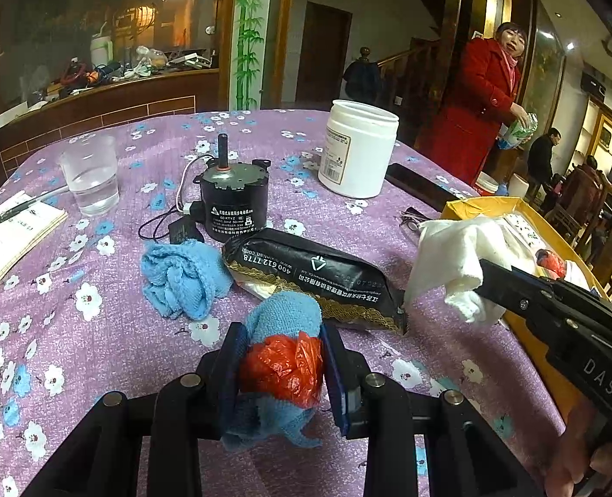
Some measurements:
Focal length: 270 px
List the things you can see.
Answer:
Cloths, plastic bag, black packet, motor-like device, jar, clear cup, notebook, tablecloth, grippers, people
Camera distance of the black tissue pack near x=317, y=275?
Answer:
about 155 millimeters
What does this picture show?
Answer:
A black gripper holds a blue cloth and a crumpled red plastic bag over a table cluttered with various items, with people in the room behind it.
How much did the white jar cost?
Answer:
The photo doesn't show what the jar cost, so I can't tell.
